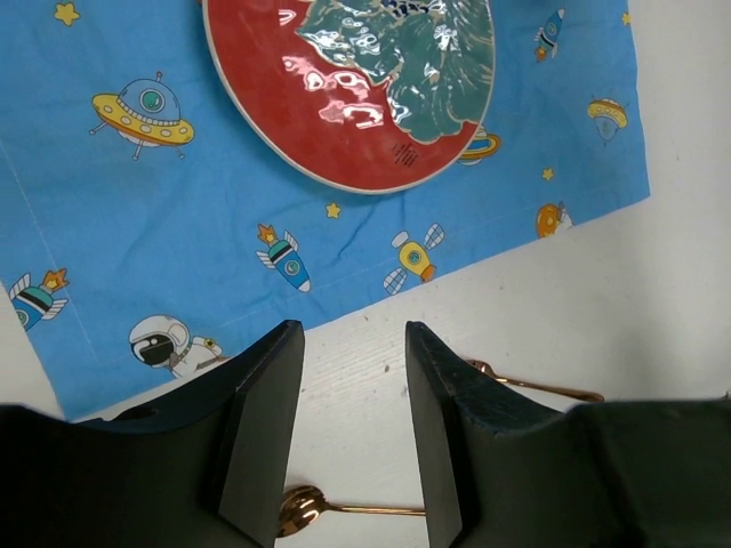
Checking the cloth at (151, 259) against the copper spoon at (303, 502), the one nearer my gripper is the cloth.
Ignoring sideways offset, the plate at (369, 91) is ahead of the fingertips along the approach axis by 0.23 meters.
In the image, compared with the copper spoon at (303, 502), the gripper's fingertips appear higher.
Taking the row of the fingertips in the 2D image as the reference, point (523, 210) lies above it.
